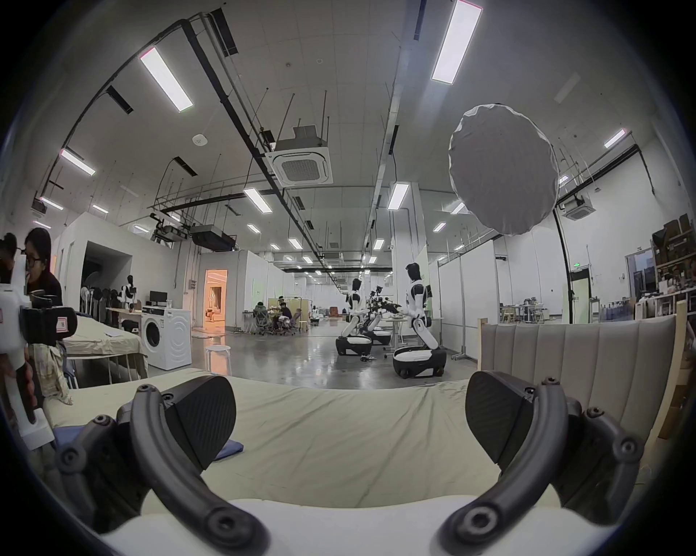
the spot at (x=226, y=260) camera range (feet): 23.9
the spot at (x=268, y=278) behind the spot at (x=421, y=151) (depth) (feet): 11.8
estimated depth of the spot at (x=454, y=326) (feet): 11.6
